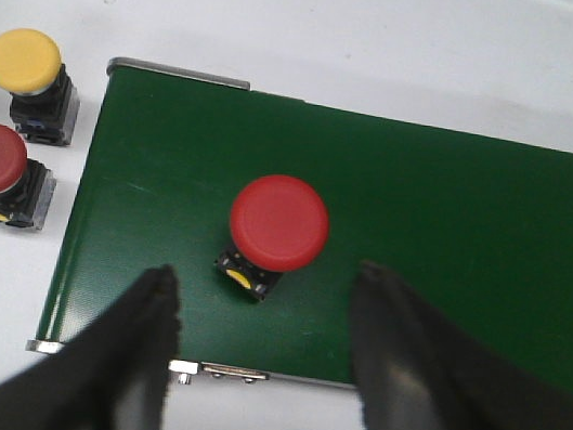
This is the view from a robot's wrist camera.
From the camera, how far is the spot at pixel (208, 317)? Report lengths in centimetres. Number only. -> 26.2
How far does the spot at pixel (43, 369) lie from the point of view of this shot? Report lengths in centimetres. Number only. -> 7.6
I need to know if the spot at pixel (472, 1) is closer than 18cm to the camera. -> Nope.
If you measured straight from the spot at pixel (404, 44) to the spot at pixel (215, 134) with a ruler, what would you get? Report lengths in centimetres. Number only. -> 20.2
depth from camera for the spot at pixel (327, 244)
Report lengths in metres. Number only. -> 0.284
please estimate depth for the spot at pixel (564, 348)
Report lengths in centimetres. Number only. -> 29.1
